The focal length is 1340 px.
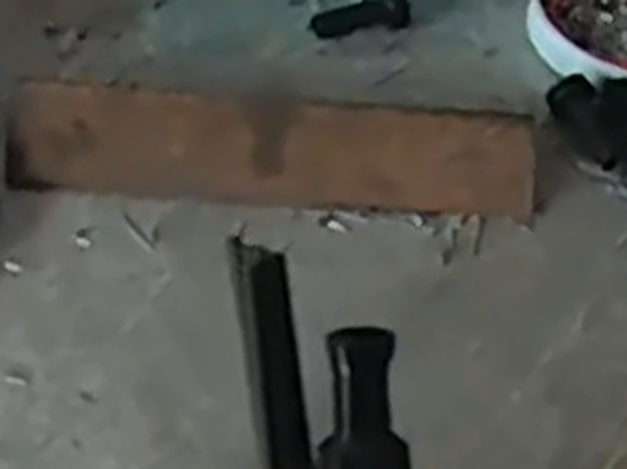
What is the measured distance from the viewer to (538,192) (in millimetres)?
475

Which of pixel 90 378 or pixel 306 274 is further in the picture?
pixel 306 274

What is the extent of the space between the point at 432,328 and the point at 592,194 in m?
0.09

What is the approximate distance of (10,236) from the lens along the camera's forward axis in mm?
447

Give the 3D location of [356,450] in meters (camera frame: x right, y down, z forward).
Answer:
(0.008, 0.040, 0.252)

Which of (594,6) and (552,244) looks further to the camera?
(594,6)

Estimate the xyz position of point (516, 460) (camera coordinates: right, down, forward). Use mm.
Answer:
(61, 68, 404)

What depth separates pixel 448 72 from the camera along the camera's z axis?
52.4 centimetres

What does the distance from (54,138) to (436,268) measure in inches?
5.40

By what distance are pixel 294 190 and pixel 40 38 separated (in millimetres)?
130

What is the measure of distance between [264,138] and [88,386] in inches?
4.33

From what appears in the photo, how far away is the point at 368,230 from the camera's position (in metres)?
0.46

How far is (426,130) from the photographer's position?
466mm

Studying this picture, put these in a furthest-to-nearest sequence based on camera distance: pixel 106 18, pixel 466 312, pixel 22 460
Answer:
pixel 106 18, pixel 466 312, pixel 22 460

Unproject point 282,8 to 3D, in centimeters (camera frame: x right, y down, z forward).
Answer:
(-1.3, -9.2, 54.9)

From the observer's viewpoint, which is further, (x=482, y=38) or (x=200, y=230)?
(x=482, y=38)

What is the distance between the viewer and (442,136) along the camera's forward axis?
46.6 centimetres

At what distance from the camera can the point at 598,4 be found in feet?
1.83

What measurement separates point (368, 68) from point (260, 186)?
3.39 inches

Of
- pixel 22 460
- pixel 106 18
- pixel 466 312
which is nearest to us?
pixel 22 460

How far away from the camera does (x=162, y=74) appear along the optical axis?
0.51 meters

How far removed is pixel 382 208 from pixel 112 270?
97mm

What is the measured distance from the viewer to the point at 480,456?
40.5cm
